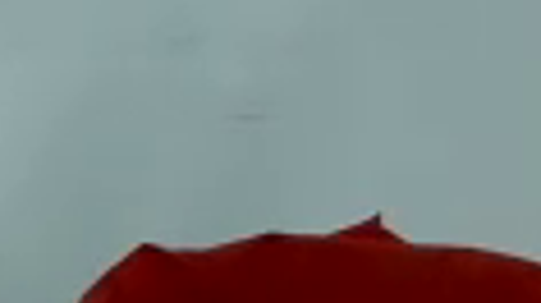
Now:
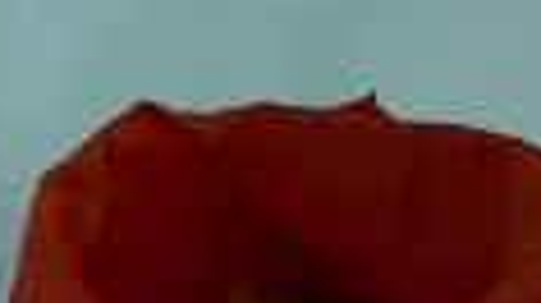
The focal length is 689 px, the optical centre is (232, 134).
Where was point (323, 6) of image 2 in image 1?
[291, 98]
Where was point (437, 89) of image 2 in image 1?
[411, 174]
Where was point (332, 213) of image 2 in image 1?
out of view
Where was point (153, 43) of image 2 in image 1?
[120, 141]
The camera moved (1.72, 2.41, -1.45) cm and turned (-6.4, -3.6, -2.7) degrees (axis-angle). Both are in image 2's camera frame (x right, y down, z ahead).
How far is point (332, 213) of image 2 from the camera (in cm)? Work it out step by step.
Same point in image 1: out of view, so can't triangulate
Estimated depth ≈ 29.5 cm
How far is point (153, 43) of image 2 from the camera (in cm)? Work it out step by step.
Same point in image 1: (120, 141)
Lens distortion: small
Without the rotation = (120, 141) rotated by (6.4, 3.6, 2.7) degrees = (165, 60)
Parallax in y = 60 − 43 = 17 px
Pixels from centre = 60 − 134 = -74 px
Depth = (focal length × move down − pixels from centre × move ahead) / parallax = (689 × 2.41 − (-74) × (-1.45)) / 17 = (1660.49 − 107.3) / 17 = 1553.19 / 17 = 91.4 cm
